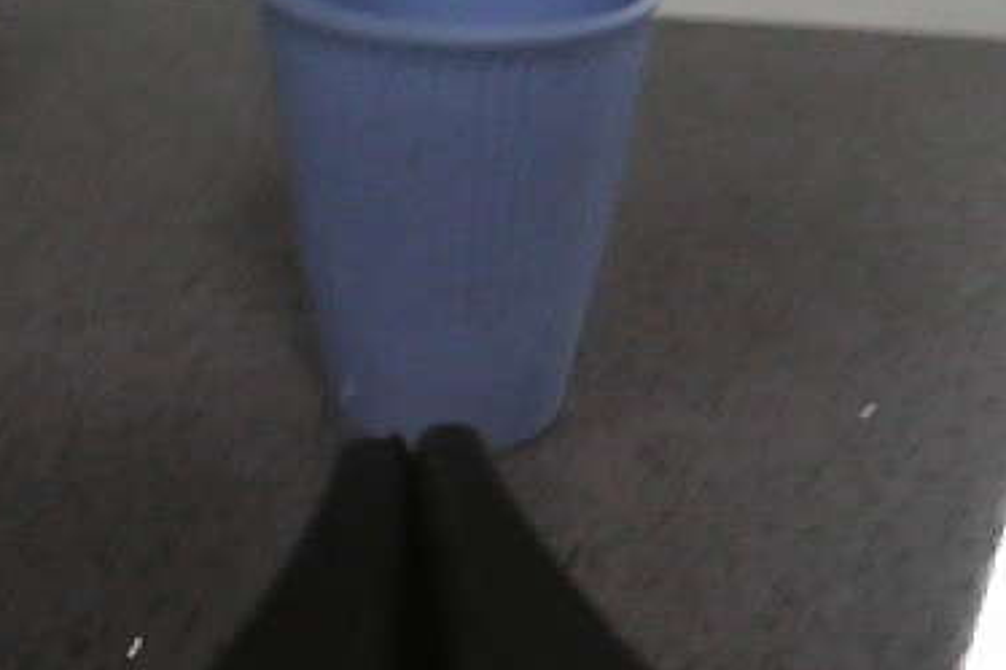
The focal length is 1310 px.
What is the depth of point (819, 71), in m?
0.49
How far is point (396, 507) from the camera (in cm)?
9.7
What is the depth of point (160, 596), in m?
0.25
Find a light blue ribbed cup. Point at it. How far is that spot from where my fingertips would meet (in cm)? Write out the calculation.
Where the fingertips would meet: at (424, 531), depth ≈ 11.7 cm
Light blue ribbed cup: at (455, 52), depth ≈ 22.1 cm
Forward = object depth − fingertip depth = 22.1 − 11.7 = 10.4 cm
Right of the fingertips ≈ 0.6 cm
Down from the fingertips ≈ -5.2 cm
Total distance = √(forward² + right² + down²) = √(10.4² + 0.6² + (-5.2)²) = 11.6 cm
